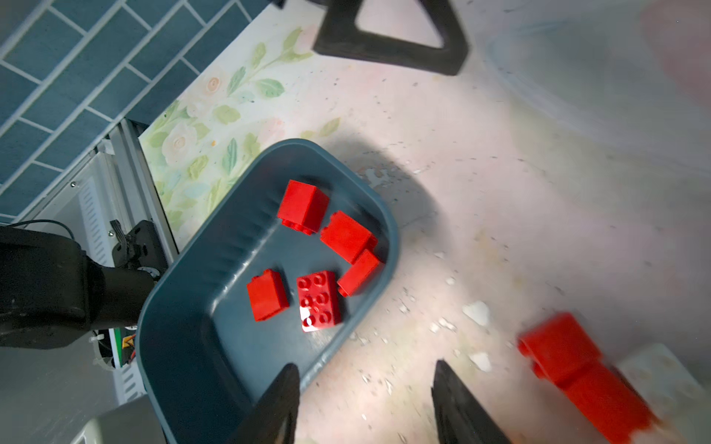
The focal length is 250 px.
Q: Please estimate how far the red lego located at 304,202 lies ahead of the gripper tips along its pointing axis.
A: approximately 6.5 inches
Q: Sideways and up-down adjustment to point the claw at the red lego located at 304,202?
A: left 2.0 inches; up 0.0 inches
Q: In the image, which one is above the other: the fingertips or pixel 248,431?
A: the fingertips
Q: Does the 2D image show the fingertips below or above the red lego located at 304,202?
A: below
